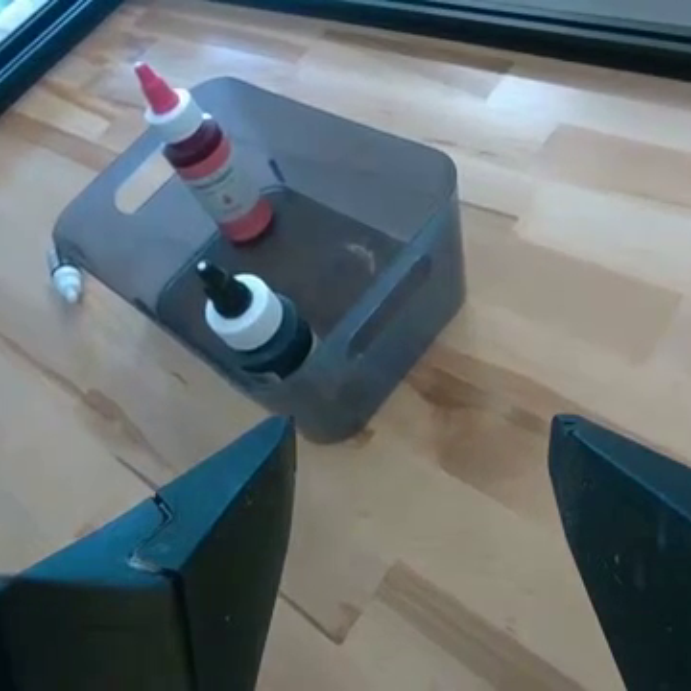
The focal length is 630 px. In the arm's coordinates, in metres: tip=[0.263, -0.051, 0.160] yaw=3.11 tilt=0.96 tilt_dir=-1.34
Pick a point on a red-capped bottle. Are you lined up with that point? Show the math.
Red-capped bottle: pixel (192, 141)
Spot straight below the gripper: (553, 606)
Error right in the image ≈ -0.148 m
Error up in the image ≈ 0.226 m
Image right, in the arm's axes = (cos(yaw), sin(yaw)) = (cos(3.11), sin(3.11)) = (-1.000, 0.032)
Image up, in the arm's axes = (-sin(yaw), cos(yaw)) = (-0.032, -1.000)
Move = error right × image right + error up × image up = -0.148 × (-1.000, 0.032) + 0.226 × (-0.032, -1.000) = (0.141, -0.231) m
New position = tip + move = (0.263, -0.051) + (0.141, -0.231) = (0.404, -0.282) m
Distance to move = √(0.141² + (-0.231)²) = 0.271 m
Lined up (within 0.02 m)? 0.271 ≥ 0.02, so no
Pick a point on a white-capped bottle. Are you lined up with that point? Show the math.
White-capped bottle: pixel (246, 315)
Spot straight below the gripper: (553, 606)
Error right in the image ≈ -0.091 m
Error up in the image ≈ 0.093 m
Image right, in the arm's axes = (cos(yaw), sin(yaw)) = (cos(3.11), sin(3.11)) = (-1.000, 0.032)
Image up, in the arm's axes = (-sin(yaw), cos(yaw)) = (-0.032, -1.000)
Move = error right × image right + error up × image up = -0.091 × (-1.000, 0.032) + 0.093 × (-0.032, -1.000) = (0.088, -0.096) m
New position = tip + move = (0.263, -0.051) + (0.088, -0.096) = (0.351, -0.147) m
Distance to move = √(0.088² + (-0.096)²) = 0.130 m
Lined up (within 0.02 m)? 0.130 ≥ 0.02, so no
